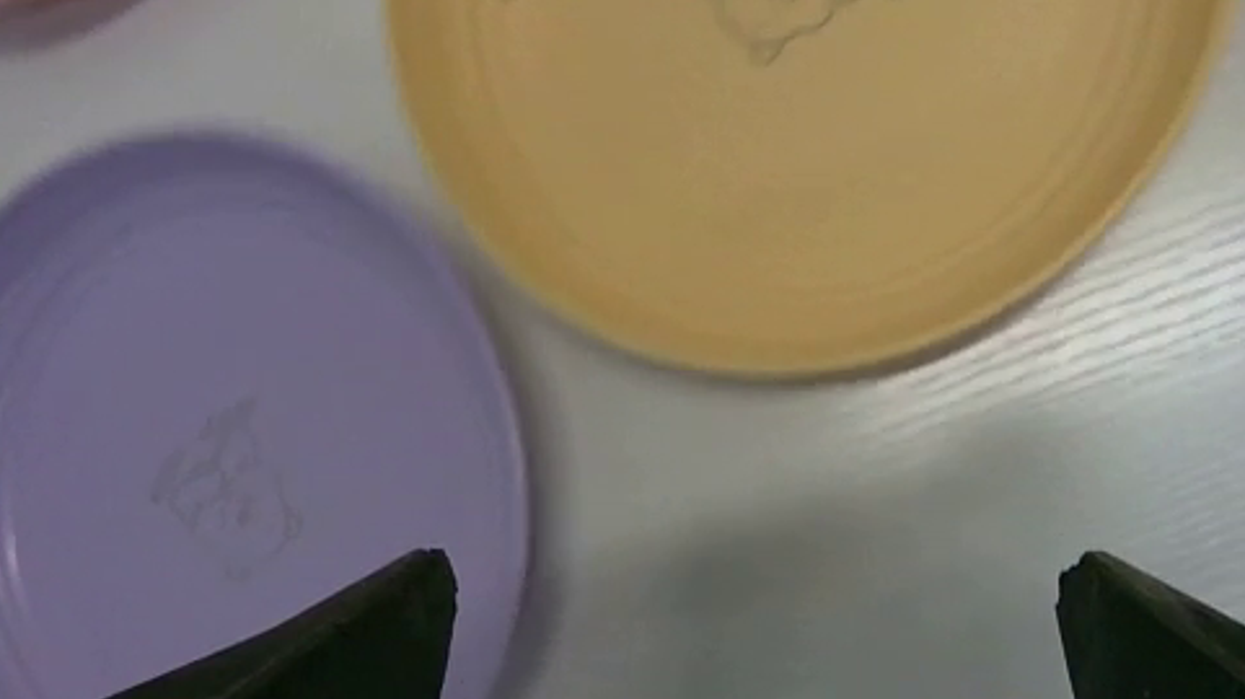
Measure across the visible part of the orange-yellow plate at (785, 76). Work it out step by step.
Physical span: about 18.4 cm
Edge pixels: (402, 82), (1199, 82)
Span in pixels = 1199 - 402 = 797 px
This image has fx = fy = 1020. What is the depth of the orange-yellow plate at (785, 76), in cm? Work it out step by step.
Distance = focal length * physical span / span in pixels = 1020 * 18.4 / 797 = 23.5 cm
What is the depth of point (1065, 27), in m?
0.24
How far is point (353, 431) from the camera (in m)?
0.28
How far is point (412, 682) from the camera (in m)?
0.13
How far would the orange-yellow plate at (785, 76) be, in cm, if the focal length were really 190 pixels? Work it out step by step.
Distance = focal length * physical span / span in pixels = 190 * 18.4 / 797 = 4.4 cm
